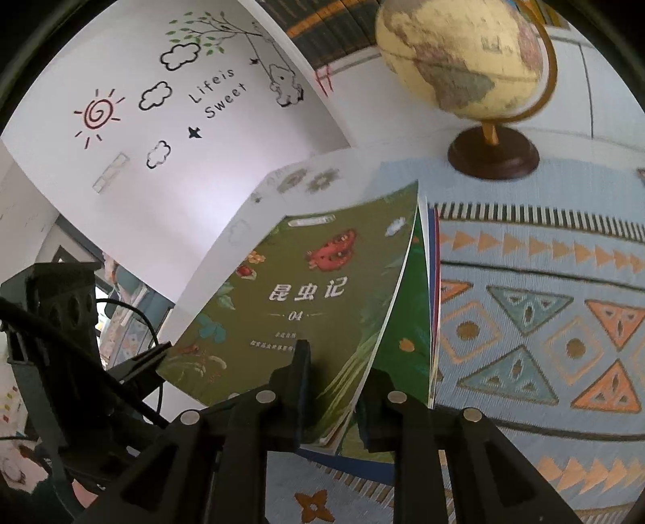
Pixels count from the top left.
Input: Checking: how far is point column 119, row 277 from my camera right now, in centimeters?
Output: 123.2 cm.
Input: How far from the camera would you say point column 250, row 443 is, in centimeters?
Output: 5.6 cm.
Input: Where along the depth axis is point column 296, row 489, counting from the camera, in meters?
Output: 0.164 m.
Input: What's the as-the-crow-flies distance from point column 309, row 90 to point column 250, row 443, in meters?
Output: 2.366 m.
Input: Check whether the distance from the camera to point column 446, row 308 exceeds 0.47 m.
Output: No.
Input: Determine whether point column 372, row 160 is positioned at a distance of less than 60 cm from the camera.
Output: Yes.
